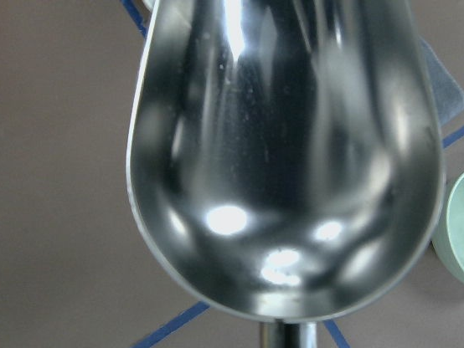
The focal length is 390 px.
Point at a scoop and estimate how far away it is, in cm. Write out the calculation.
Pixel: (285, 158)
Endpoints: (131, 200), (440, 200)
Size in the image = 440 - 131 = 309 px
True size ≈ 11.1 cm
Depth = focal length × true size / size in the image = 390 × 11.1 / 309 = 14.0 cm
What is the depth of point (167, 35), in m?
0.150
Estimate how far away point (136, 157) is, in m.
0.145
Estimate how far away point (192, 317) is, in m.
0.346
